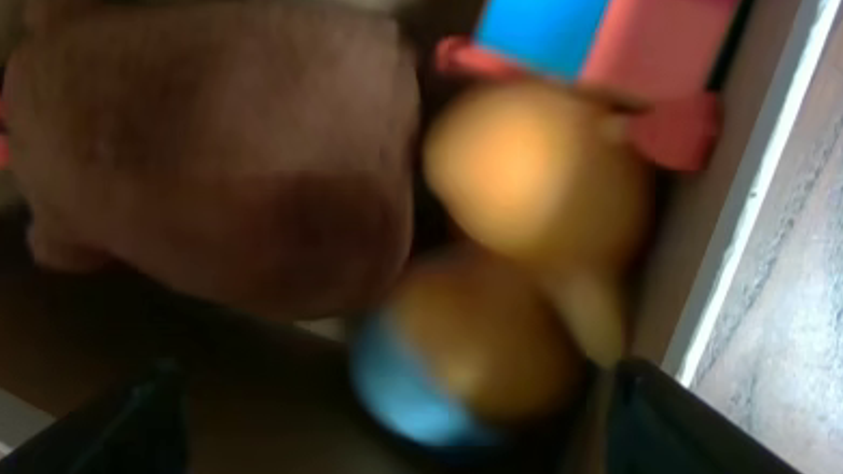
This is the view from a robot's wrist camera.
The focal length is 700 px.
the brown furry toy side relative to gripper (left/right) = left
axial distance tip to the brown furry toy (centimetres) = 5.9
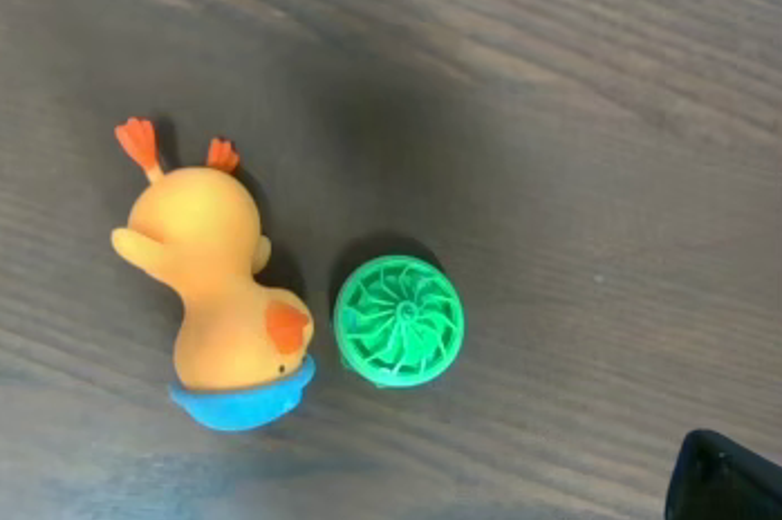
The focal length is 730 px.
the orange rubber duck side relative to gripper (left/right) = left
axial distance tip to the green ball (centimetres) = 16.5
